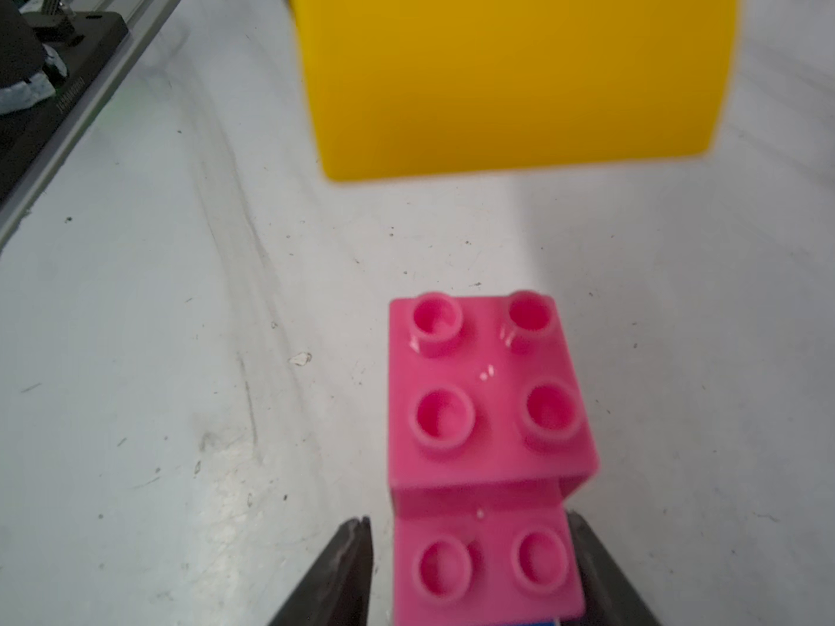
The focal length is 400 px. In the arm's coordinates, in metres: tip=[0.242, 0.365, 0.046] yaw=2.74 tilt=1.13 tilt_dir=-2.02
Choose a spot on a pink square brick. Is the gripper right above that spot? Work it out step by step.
Pink square brick: pixel (484, 572)
Spot straight below the gripper: (460, 539)
Error right in the image ≈ 0.001 m
Error up in the image ≈ -0.010 m
Image right, in the arm's axes = (cos(yaw), sin(yaw)) = (cos(2.74), sin(2.74)) = (-0.920, 0.391)
Image up, in the arm's axes = (-sin(yaw), cos(yaw)) = (-0.391, -0.920)
Move = error right × image right + error up × image up = 0.001 × (-0.920, 0.391) + (-0.010) × (-0.391, -0.920) = (0.003, 0.010) m
Goal = tip + move = (0.242, 0.365) + (0.003, 0.010) = (0.245, 0.375) m
Length of the move = √(0.003² + 0.010²) = 0.010 m
Lined up (within 0.02 m)? 0.010 < 0.02, so yes
